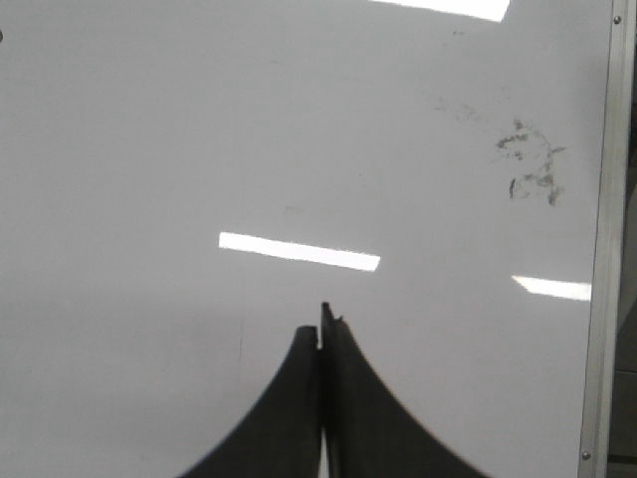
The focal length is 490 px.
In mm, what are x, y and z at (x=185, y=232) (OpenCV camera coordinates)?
(-86, 3, 325)

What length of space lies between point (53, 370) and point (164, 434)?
79 mm

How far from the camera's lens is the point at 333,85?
1.134ft

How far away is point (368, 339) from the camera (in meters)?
0.331

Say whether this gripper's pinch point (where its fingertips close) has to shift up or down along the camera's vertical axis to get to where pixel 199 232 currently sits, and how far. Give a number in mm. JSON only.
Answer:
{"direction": "up", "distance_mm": 29}

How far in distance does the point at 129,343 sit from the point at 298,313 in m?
0.109

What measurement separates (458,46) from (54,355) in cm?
34.3

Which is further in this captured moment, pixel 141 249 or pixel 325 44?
pixel 325 44

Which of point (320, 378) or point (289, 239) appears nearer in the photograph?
point (320, 378)

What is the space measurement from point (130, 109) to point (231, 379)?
7.49 inches

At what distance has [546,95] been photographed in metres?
0.362

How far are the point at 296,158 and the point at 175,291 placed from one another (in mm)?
119

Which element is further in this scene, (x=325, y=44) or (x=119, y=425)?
(x=325, y=44)

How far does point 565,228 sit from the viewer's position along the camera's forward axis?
35.4cm

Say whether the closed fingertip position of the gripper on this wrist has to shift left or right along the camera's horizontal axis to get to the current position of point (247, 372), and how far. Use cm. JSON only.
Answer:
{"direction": "left", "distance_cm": 4.7}

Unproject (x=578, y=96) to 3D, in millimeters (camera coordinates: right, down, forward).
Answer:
(194, -97, 365)

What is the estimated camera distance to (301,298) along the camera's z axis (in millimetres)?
329

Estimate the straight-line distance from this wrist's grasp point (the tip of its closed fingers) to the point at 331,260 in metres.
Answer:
0.218

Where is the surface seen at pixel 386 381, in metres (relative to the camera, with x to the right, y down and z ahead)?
(0.047, 0.103, 0.329)

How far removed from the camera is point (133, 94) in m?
0.329

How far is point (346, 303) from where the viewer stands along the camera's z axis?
0.332 metres

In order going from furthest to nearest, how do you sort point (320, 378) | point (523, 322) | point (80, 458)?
point (523, 322) → point (80, 458) → point (320, 378)

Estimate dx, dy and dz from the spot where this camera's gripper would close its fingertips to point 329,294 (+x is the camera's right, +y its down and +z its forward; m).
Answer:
(0.007, 0.013, 0.215)

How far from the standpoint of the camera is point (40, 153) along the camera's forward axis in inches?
12.56

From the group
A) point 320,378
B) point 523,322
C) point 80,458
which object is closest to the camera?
point 320,378

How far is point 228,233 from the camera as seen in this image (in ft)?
1.075

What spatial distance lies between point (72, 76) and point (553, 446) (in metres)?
0.406
